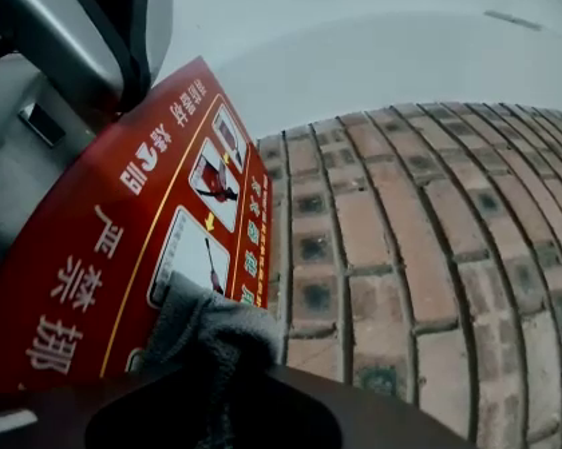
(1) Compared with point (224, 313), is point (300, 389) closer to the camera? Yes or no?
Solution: Yes
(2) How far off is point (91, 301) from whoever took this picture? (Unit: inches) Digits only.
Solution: 2
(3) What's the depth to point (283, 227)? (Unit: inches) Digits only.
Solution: 11
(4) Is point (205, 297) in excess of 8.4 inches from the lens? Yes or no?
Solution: No
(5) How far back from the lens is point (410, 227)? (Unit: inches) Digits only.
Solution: 9
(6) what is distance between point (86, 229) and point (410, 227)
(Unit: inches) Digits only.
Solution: 11
